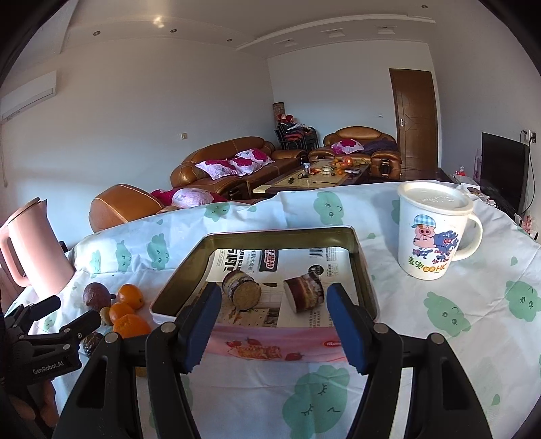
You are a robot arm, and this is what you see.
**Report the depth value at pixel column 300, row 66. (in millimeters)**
3369 millimeters

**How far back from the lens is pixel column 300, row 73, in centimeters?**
344.6 centimeters

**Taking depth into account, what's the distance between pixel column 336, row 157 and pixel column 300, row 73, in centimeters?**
228.1 centimeters

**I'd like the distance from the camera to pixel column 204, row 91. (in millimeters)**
2584 millimeters

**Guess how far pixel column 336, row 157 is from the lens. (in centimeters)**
306.9 centimeters

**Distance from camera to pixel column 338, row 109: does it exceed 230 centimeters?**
yes

